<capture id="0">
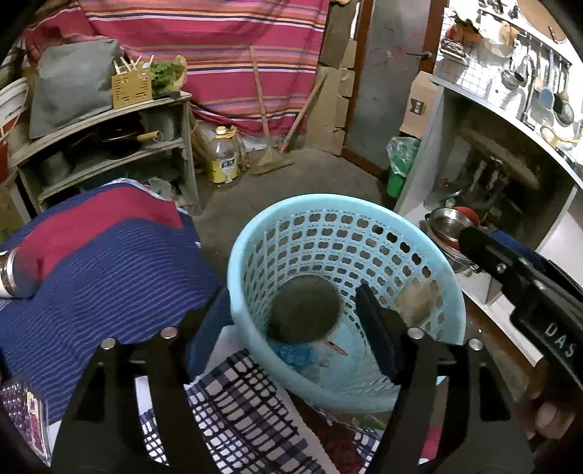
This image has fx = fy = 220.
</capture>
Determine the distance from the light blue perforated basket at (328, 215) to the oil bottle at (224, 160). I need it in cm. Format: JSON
{"result_cm": 91.5}
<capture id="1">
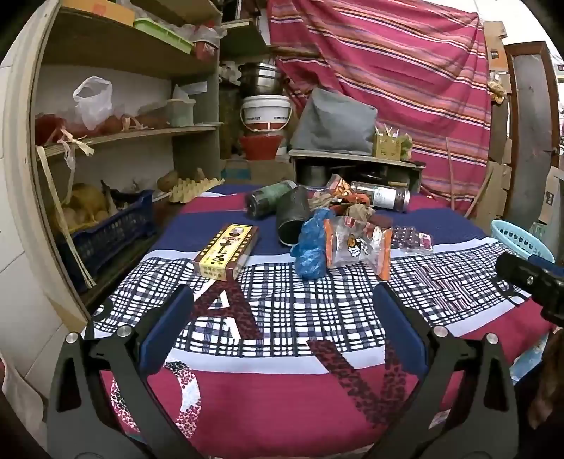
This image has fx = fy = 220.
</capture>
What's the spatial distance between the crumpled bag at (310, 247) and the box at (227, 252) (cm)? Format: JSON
{"result_cm": 10.8}
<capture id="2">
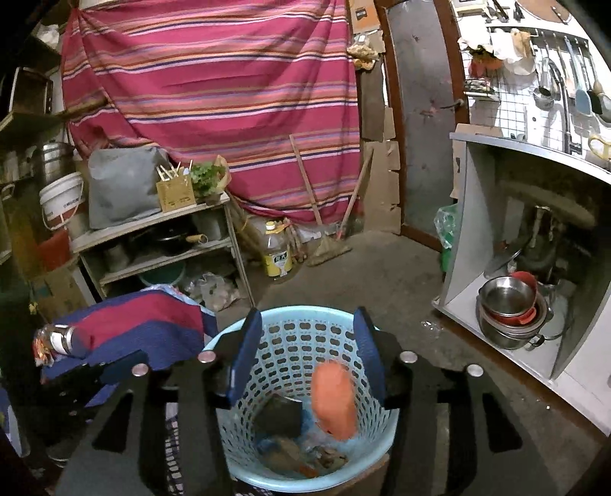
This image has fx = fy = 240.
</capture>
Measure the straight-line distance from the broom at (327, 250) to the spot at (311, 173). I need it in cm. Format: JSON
{"result_cm": 49.7}
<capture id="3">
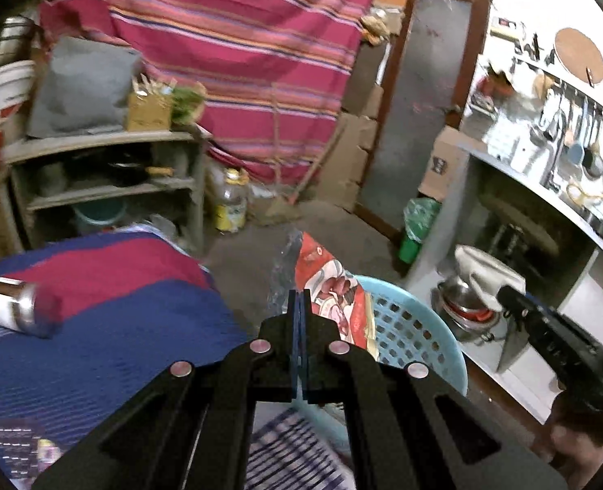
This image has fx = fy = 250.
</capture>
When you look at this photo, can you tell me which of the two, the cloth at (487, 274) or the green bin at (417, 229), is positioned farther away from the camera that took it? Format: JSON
{"result": "green bin"}
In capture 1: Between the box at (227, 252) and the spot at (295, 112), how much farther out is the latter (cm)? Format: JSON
{"result_cm": 102.7}
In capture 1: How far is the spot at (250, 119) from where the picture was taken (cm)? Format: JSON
{"result_cm": 115.5}
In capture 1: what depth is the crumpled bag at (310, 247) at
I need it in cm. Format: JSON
{"result_cm": 26.1}
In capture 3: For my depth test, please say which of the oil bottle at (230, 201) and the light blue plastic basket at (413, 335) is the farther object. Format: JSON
{"result": "oil bottle"}
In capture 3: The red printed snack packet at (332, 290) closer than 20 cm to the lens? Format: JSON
{"result": true}
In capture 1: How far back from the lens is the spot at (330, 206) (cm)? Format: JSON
{"result_cm": 38.3}
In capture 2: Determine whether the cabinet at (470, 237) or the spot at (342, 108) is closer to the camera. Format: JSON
{"result": "cabinet at (470, 237)"}
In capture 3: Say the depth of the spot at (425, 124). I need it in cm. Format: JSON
{"result_cm": 123.2}
